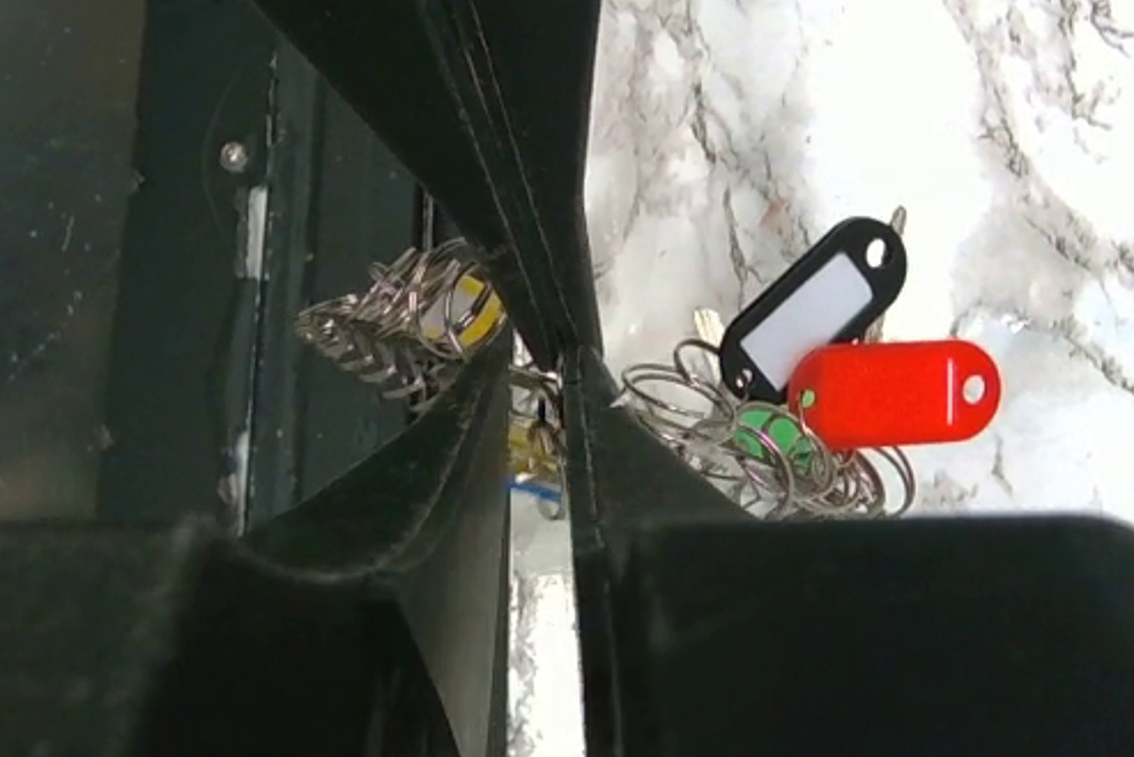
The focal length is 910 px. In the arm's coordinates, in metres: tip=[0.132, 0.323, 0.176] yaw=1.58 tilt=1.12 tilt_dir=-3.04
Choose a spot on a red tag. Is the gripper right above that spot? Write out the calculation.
Red tag: pixel (866, 394)
Going straight down, the gripper lands at: (535, 368)
Gap right in the picture ≈ 0.058 m
Gap up in the picture ≈ -0.002 m
Picture right, in the arm's axes = (cos(yaw), sin(yaw)) = (cos(1.58), sin(1.58)) = (-0.009, 1.000)
Picture up, in the arm's axes = (-sin(yaw), cos(yaw)) = (-1.000, -0.009)
Move = gap right * picture right + gap up * picture up = 0.058 * (-0.009, 1.000) + (-0.002) * (-1.000, -0.009) = (0.001, 0.058) m
Goal = tip + move = (0.132, 0.323) + (0.001, 0.058) = (0.133, 0.381) m
Distance to move = sqrt(0.001^2 + 0.058^2) = 0.058 m
Lined up (within 0.02 m)? 0.058 >= 0.02, so no
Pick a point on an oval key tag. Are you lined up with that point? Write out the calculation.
Oval key tag: pixel (838, 288)
Going straight down, the gripper lands at: (535, 368)
Gap right in the picture ≈ 0.054 m
Gap up in the picture ≈ 0.021 m
Picture right, in the arm's axes = (cos(yaw), sin(yaw)) = (cos(1.58), sin(1.58)) = (-0.009, 1.000)
Picture up, in the arm's axes = (-sin(yaw), cos(yaw)) = (-1.000, -0.009)
Move = gap right * picture right + gap up * picture up = 0.054 * (-0.009, 1.000) + 0.021 * (-1.000, -0.009) = (-0.021, 0.054) m
Goal = tip + move = (0.132, 0.323) + (-0.021, 0.054) = (0.111, 0.377) m
Distance to move = sqrt((-0.021)^2 + 0.054^2) = 0.058 m
Lined up (within 0.02 m)? 0.058 >= 0.02, so no
